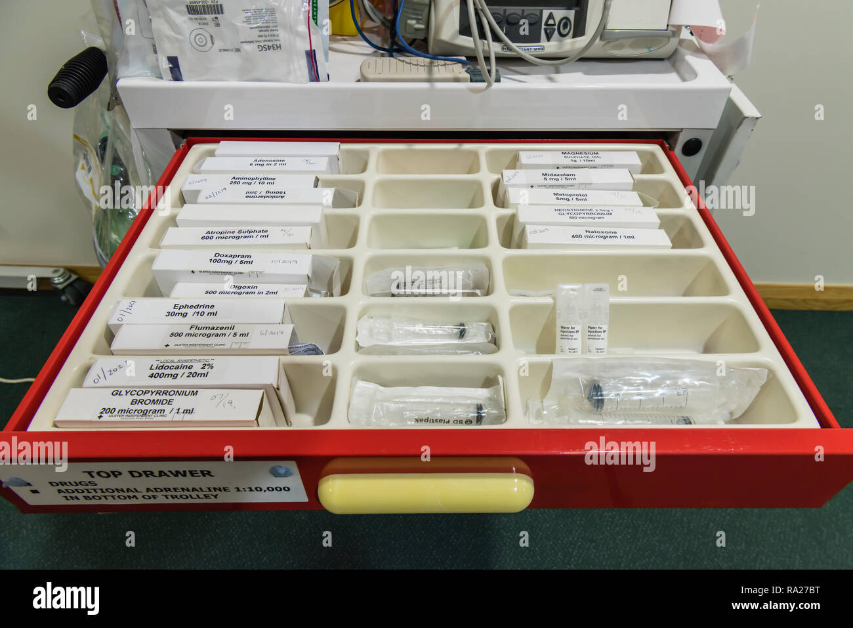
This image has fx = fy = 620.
* **3D distance between the clear plastic packaging located at (645,392) and the yellow drawer handle located at (425,493):** 19.2 centimetres.
* **est. length of the yellow drawer handle:** 13.1 centimetres.
* **the clear plastic packaging located at (645,392) range from camera:** 46.5 centimetres.
* **the clear plastic packaging located at (645,392) estimated length:** 17.2 centimetres.
